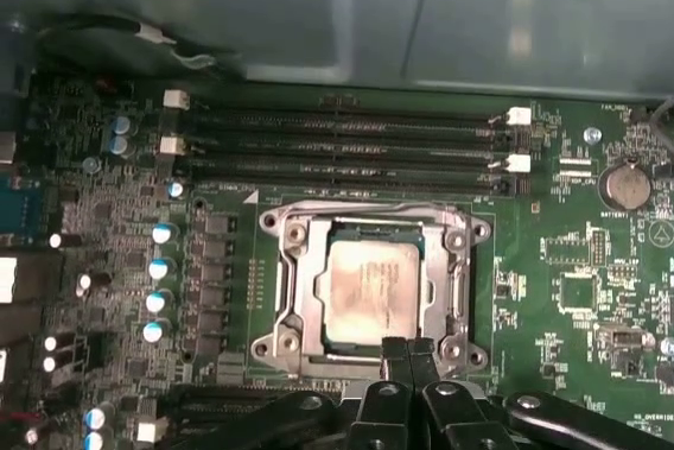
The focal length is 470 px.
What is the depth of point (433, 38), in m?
0.165
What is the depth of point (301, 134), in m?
0.213
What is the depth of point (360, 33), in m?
0.164
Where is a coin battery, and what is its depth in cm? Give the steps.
Location: (625, 183)
Opposite edges: (599, 187), (652, 187)
Size in pixels = 652 - 599 = 53 px
True size ~ 2.3 cm
Depth = focal length * true size / size in pixels = 470 * 2.3 / 53 = 20.4 cm
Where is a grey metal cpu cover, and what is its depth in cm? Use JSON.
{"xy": [309, 298], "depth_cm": 20.0}
